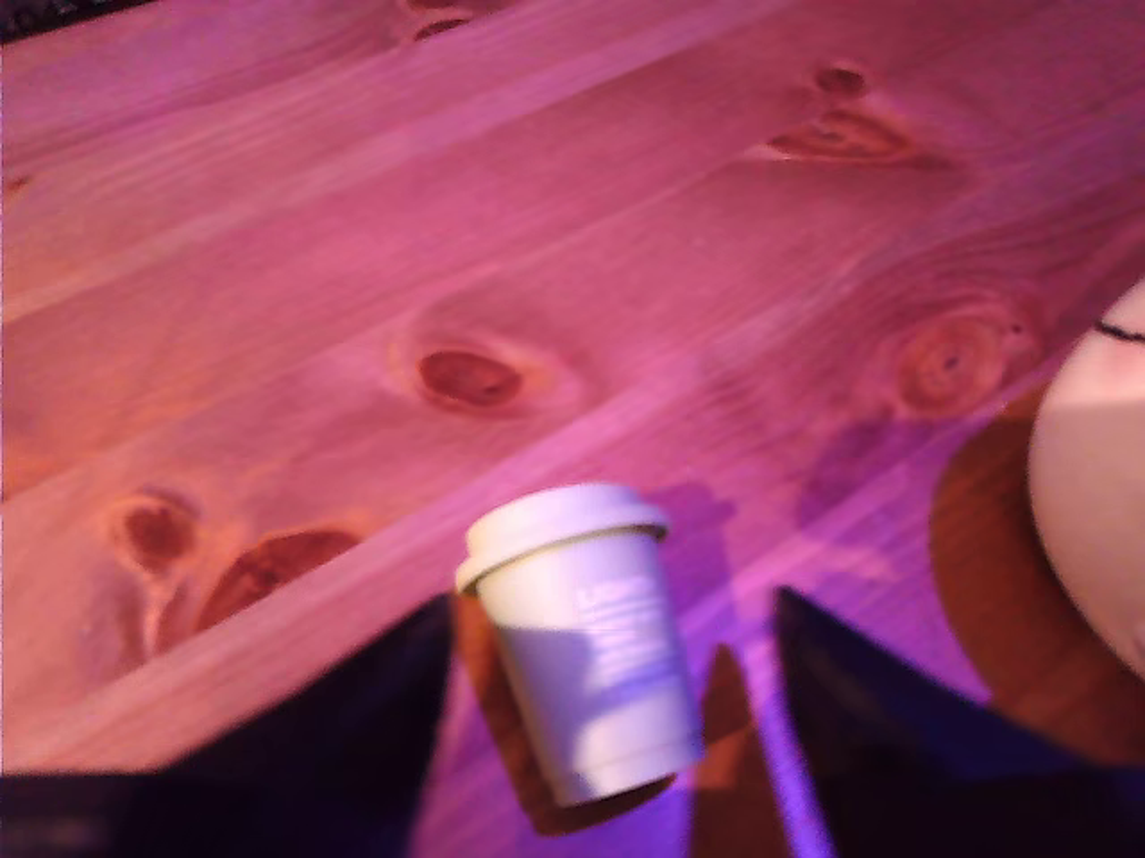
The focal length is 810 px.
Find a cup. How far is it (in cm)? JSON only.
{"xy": [562, 571], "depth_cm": 11.7}
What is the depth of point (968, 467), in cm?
16.5
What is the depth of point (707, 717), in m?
0.136
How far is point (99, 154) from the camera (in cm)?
20.3
